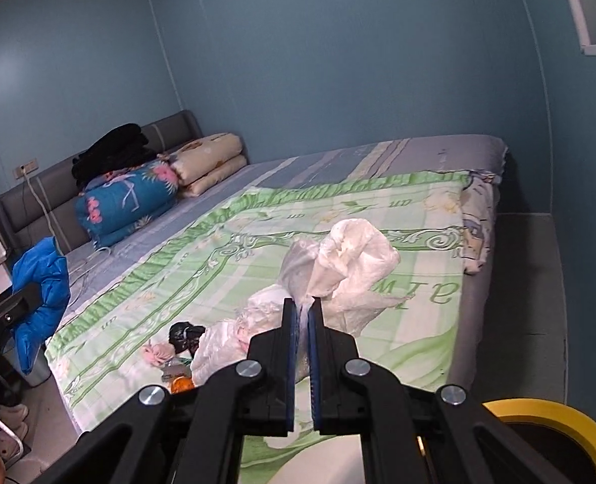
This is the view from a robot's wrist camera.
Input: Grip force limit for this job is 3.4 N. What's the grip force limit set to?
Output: 3.4 N
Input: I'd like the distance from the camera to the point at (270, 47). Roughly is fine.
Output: 6 feet
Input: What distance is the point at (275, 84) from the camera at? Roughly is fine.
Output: 6 feet
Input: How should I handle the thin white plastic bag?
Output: Pinch a bunched fold gently and lift slowly.
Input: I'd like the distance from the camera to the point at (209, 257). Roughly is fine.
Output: 3 feet
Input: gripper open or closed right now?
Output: Closed, or very nearly so.
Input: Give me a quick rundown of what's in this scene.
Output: It's a bedroom with blue-grey walls and a bed covered by a green and white patterned sheet over a striped one. Folded bedding, a blue floral bundle and some dark fabric are piled by the headboard. A few small crumpled items lie on the near part of the bed, and there's a round yellow rim at the lower right.
